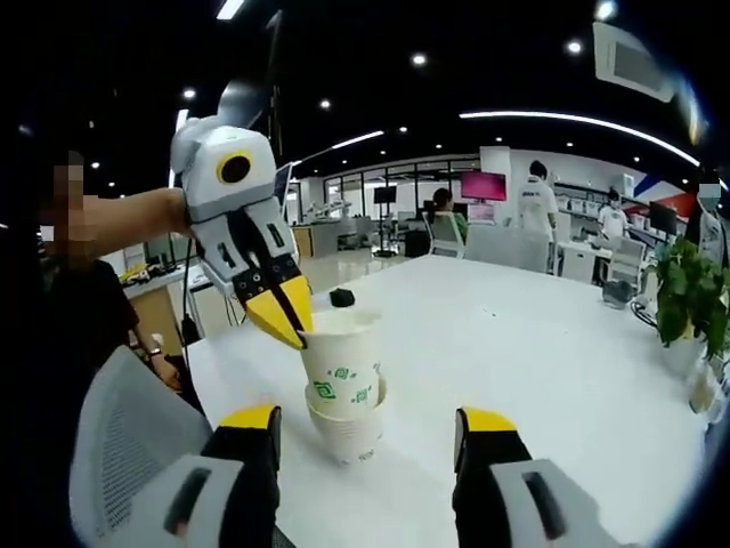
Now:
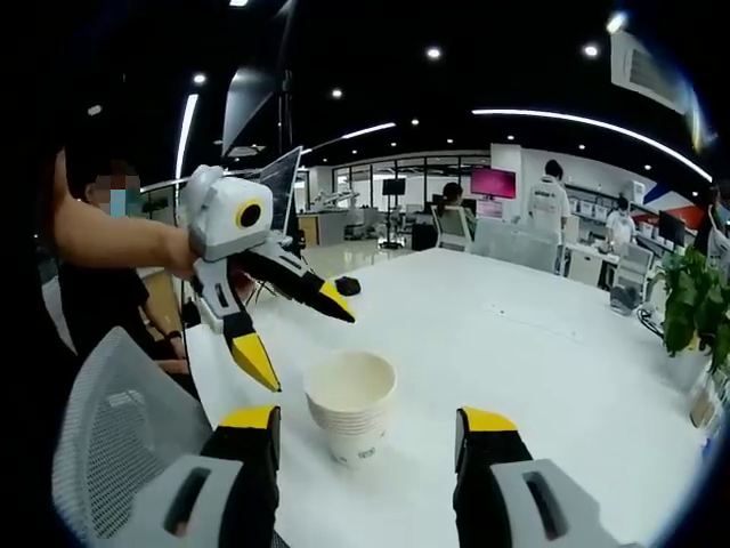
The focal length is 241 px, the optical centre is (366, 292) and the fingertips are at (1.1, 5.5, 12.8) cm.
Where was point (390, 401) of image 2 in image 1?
[387, 404]
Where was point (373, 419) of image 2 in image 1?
[370, 422]
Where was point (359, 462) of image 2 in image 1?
[359, 464]
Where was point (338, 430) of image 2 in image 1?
[337, 433]
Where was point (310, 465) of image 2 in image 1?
[311, 466]
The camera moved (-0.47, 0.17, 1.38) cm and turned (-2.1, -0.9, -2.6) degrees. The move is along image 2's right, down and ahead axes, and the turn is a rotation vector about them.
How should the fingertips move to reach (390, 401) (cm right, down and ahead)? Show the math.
Match in image 1: (387, 404)
Lens distortion: small
Without the rotation = (387, 404) rotated by (2.1, 0.9, 2.6) degrees = (386, 394)
Parallax in y = 394 - 401 = -7 px, too small to triangulate
Depth ≈ 17.4 cm
Right of the camera ≈ 1.9 cm
Down from the camera ≈ 8.5 cm
Offset = (right, down, depth) - fingertips = (1.9, 8.5, 17.4) - (1.1, 5.5, 12.8) = (0.8, 3.0, 4.6) cm
Would closing now pinch that exact spot? no
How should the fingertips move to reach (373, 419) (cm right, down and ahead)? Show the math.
Match in image 1: (370, 422)
Lens distortion: small
Without the rotation = (370, 422) rotated by (2.1, 0.9, 2.6) degrees = (368, 411)
Parallax in y = 411 - 419 = -8 px, too small to triangulate
Depth ≈ 16.5 cm
Right of the camera ≈ 0.6 cm
Down from the camera ≈ 9.6 cm
Offset = (right, down, depth) - fingertips = (0.6, 9.6, 16.5) - (1.1, 5.5, 12.8) = (-0.5, 4.1, 3.7) cm
Would closing now pinch that exact spot? no
